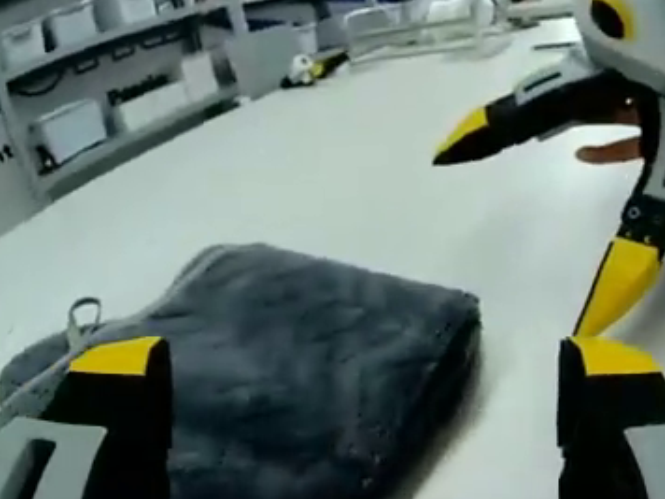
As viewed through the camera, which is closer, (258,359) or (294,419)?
(294,419)

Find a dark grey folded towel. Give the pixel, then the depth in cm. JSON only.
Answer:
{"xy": [288, 378], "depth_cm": 15.8}

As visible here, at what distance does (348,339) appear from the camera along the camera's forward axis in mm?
161

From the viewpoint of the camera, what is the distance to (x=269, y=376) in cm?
16.1

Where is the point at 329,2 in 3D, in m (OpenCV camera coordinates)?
(-0.062, -2.447, 3.426)

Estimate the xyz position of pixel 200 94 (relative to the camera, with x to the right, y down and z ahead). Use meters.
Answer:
(-0.866, -0.960, 2.313)

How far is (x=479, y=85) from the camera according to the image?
0.602 metres

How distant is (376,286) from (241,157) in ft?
1.601

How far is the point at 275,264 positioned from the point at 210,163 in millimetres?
484

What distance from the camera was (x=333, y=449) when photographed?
13.0 centimetres

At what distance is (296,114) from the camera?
0.781m

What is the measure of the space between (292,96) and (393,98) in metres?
0.414

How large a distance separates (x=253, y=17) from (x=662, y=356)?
3.516 meters

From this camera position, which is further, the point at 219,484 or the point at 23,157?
the point at 23,157

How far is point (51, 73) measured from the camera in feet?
6.122

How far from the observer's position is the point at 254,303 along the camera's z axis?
196 millimetres

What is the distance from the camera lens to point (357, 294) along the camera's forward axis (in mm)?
178

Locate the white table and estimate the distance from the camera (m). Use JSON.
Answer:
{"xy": [353, 163], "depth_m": 0.453}

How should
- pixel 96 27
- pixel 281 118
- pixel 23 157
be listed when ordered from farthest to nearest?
pixel 96 27
pixel 23 157
pixel 281 118
